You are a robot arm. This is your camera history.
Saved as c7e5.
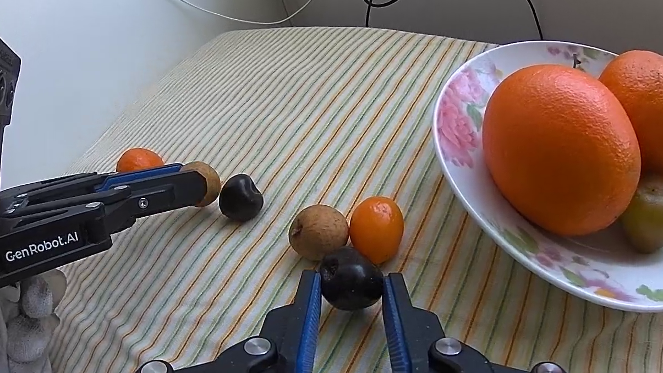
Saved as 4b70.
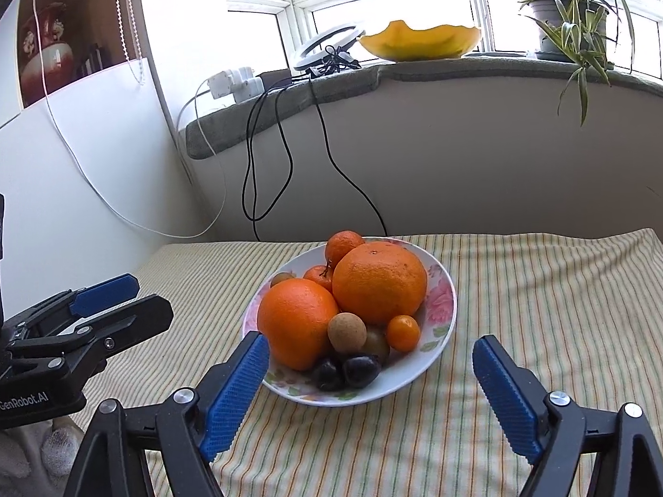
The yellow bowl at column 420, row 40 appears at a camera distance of 31.0 centimetres.
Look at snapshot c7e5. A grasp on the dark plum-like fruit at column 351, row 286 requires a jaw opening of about 2.6 centimetres.
